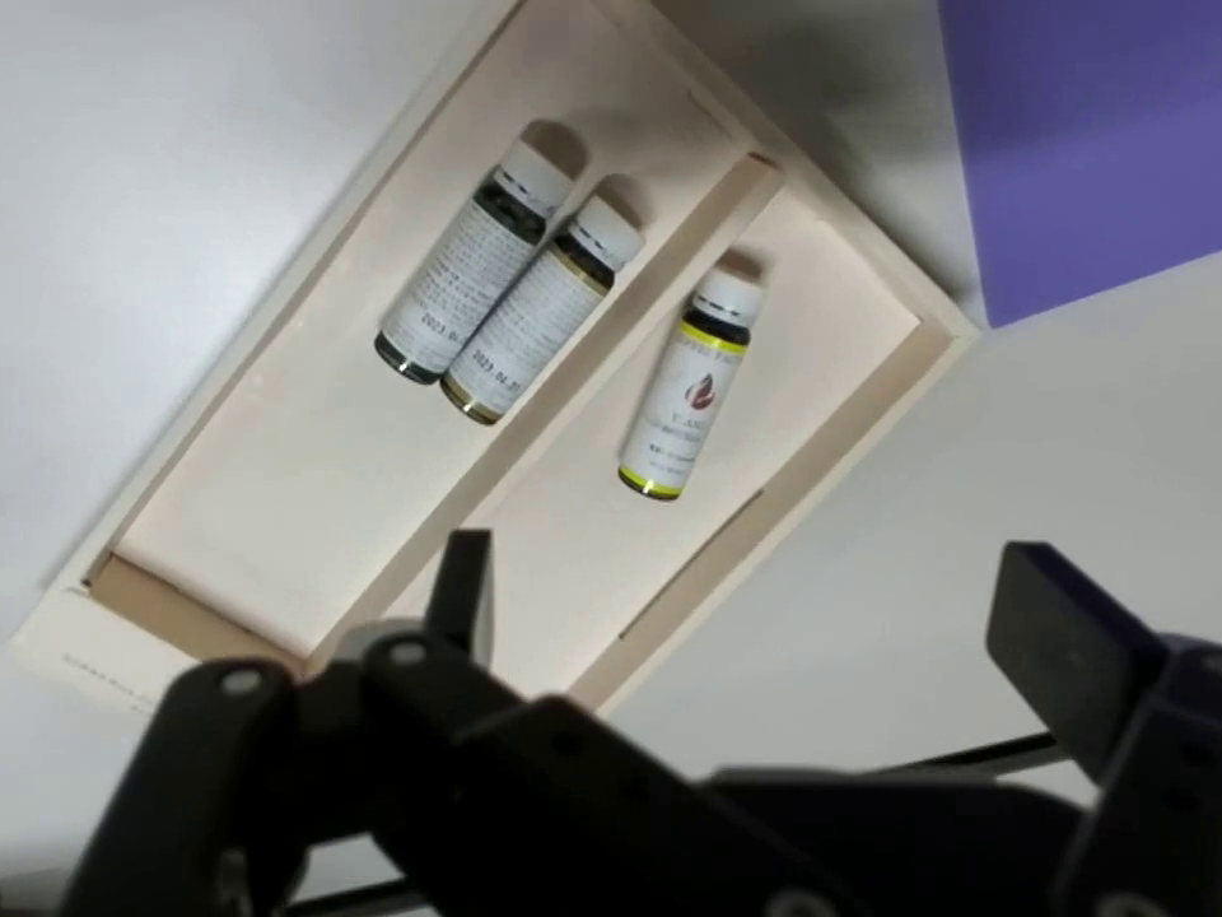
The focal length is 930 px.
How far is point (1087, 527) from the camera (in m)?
0.36
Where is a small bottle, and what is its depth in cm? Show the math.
Pixel: (565, 282)
Edges: (459, 408), (623, 217)
Size in the image = √((623 − 459)² + (408 − 217)²) = 252 px
Actual size ≈ 7.7 cm
Distance from the camera = focal length × actual size ÷ size in the image = 930 × 7.7 ÷ 252 = 28.4 cm
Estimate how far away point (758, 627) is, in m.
0.37
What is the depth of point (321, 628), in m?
0.34
